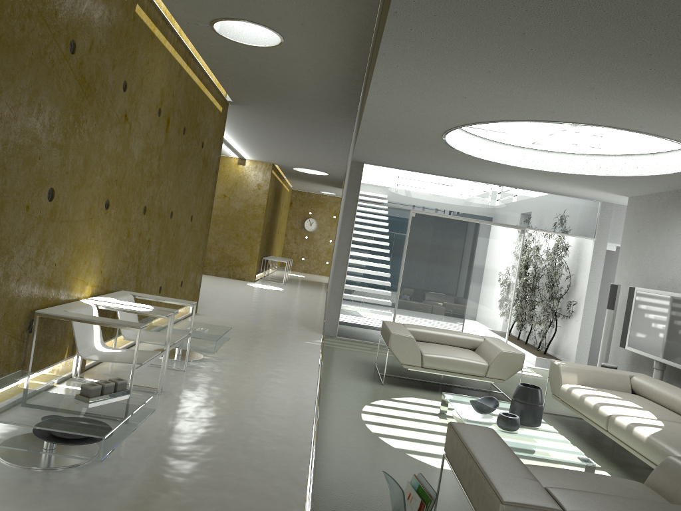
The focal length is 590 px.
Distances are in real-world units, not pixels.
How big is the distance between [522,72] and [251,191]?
12846 millimetres

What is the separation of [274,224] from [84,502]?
16674 mm

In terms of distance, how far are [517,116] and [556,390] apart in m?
2.81

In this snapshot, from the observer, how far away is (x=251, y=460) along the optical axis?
3694mm

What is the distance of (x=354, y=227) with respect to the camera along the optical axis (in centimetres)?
903

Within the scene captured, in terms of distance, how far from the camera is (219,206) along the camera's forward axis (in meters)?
16.1

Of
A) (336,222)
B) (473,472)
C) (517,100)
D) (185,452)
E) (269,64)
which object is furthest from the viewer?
(336,222)

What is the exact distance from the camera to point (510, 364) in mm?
6335

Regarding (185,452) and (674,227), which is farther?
(674,227)

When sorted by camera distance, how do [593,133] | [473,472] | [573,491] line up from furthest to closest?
[593,133] → [473,472] → [573,491]

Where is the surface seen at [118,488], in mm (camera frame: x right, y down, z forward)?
(-1147, 1206, 3051)

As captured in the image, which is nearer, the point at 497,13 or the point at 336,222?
the point at 497,13

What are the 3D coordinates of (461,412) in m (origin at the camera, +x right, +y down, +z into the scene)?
(1.01, 1.31, 4.92)

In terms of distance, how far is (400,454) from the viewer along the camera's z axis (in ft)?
14.0

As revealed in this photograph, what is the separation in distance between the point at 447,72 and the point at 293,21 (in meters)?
1.84

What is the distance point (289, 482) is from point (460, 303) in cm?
601

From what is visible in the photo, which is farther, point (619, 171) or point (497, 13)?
point (619, 171)

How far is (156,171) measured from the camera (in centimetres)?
615

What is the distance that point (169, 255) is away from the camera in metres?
7.15

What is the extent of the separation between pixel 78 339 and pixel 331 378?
9.25ft

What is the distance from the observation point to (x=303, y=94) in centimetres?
783

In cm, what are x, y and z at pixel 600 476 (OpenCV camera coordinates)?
(138, 117, 313)

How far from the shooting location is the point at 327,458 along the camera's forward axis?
3.93 metres
